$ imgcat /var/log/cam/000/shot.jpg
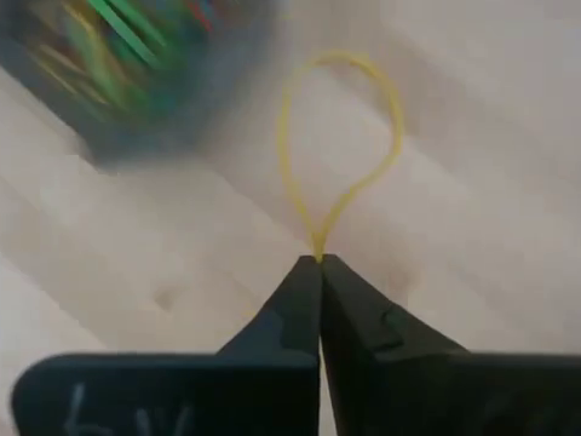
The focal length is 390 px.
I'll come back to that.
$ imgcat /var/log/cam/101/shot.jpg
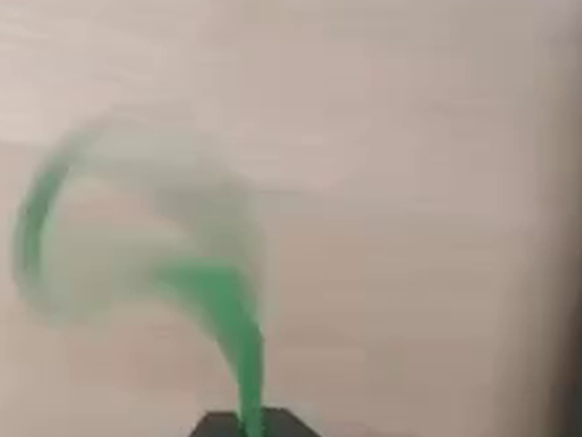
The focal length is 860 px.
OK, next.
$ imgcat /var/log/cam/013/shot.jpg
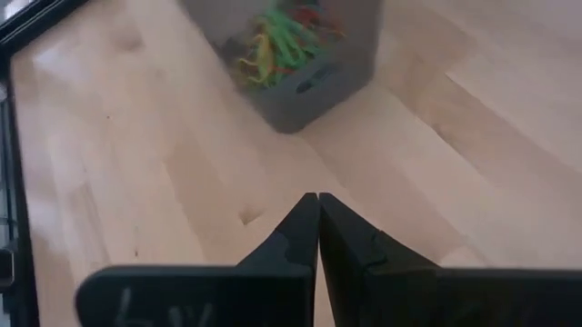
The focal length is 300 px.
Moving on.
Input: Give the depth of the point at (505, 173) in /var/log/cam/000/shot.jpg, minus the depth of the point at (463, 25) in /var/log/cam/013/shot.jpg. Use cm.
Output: -5 centimeters
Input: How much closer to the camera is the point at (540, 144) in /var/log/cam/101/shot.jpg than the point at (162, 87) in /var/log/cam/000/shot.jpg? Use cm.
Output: 6 centimeters
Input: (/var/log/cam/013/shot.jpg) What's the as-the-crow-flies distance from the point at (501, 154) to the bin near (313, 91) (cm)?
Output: 16 centimeters
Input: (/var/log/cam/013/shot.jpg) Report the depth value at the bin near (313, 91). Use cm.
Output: 25 centimeters
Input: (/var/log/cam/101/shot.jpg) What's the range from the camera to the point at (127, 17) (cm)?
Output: 18 centimeters
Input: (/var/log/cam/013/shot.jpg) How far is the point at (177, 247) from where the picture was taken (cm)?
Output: 28 centimeters
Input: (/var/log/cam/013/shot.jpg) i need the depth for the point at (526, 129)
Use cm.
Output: 24 centimeters
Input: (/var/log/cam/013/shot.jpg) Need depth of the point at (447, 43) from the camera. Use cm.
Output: 29 centimeters
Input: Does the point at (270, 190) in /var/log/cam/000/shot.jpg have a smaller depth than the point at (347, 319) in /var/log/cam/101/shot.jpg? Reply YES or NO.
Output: NO
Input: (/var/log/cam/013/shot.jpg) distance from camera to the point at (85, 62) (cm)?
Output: 46 centimeters
